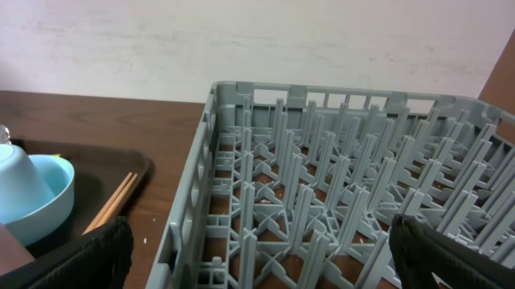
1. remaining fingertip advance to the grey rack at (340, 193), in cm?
about 19 centimeters
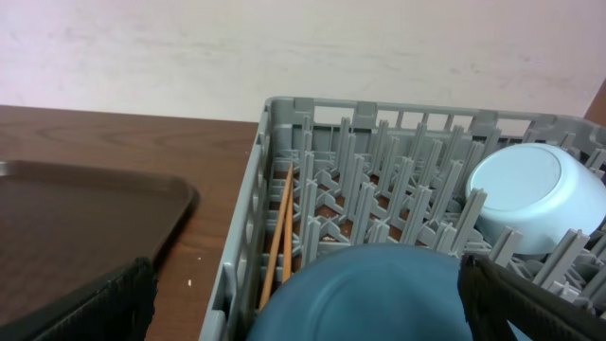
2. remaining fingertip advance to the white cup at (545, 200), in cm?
about 17 centimeters
